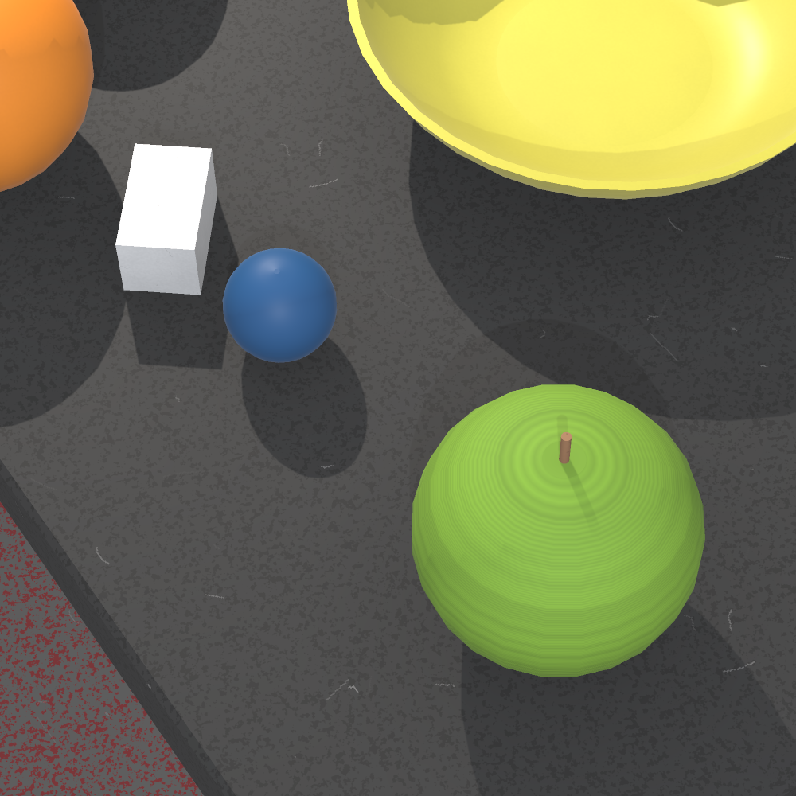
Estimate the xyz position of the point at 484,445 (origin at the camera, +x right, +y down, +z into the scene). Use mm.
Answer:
(21, 11, 561)

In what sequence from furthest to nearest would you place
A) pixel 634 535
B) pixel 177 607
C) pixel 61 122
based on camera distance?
pixel 61 122 → pixel 177 607 → pixel 634 535

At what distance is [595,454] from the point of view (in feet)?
1.818

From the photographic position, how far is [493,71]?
2.308 feet

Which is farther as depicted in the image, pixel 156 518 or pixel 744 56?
pixel 744 56

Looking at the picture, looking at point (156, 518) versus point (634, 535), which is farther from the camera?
point (156, 518)

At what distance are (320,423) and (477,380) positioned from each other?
0.150 feet

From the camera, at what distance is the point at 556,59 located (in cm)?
70.6

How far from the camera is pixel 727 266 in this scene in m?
0.668

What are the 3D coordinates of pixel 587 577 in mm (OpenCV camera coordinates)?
(45, 42, 547)

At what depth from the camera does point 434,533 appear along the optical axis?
56.2 cm

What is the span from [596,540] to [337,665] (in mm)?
89

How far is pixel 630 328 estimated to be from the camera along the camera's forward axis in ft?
2.152

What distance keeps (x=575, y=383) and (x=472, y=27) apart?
13.1 centimetres

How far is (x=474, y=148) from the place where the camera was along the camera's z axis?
641 mm

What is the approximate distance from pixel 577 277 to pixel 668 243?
29 millimetres

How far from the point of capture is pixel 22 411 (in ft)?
2.108
